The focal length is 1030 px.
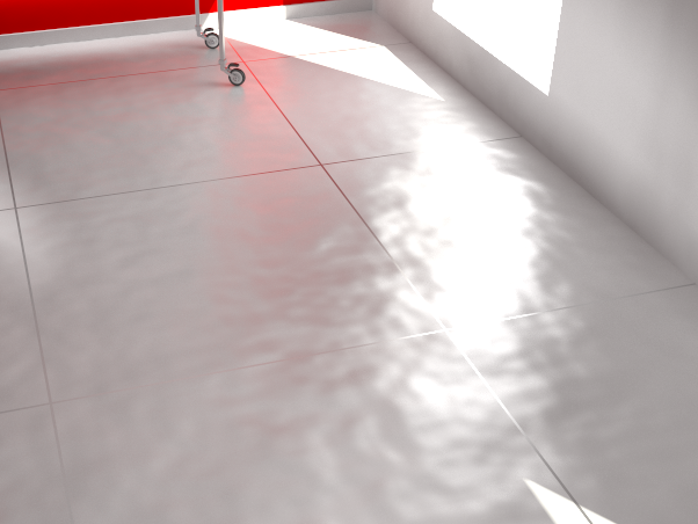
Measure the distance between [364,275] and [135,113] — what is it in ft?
6.76

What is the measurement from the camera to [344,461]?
3312 millimetres

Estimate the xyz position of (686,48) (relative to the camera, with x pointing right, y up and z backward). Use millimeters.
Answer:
(1306, 826, -4152)

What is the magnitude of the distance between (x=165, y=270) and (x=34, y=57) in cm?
275

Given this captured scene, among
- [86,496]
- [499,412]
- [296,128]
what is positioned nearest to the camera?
[86,496]

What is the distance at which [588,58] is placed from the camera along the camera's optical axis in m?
4.81

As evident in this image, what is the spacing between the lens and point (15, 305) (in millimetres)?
4024

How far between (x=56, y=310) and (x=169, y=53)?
288 cm

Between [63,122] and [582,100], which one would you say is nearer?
[582,100]

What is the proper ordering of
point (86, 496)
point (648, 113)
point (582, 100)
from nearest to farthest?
1. point (86, 496)
2. point (648, 113)
3. point (582, 100)

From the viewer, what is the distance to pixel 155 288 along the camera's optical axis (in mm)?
4162

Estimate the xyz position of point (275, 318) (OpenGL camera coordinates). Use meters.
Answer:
(-0.29, -0.22, -4.00)

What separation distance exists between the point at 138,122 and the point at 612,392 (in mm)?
3056

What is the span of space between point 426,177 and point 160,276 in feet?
4.91

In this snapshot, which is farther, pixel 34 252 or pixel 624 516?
pixel 34 252

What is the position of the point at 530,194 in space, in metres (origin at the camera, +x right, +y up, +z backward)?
(0.85, 0.32, -4.94)

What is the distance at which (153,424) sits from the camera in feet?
11.3

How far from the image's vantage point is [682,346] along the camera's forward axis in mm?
3926

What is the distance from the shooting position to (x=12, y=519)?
3.03 meters

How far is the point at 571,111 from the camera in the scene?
501 cm

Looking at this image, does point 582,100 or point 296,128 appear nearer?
point 582,100

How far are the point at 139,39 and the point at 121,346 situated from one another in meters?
3.39

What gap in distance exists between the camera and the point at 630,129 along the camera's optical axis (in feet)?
15.0
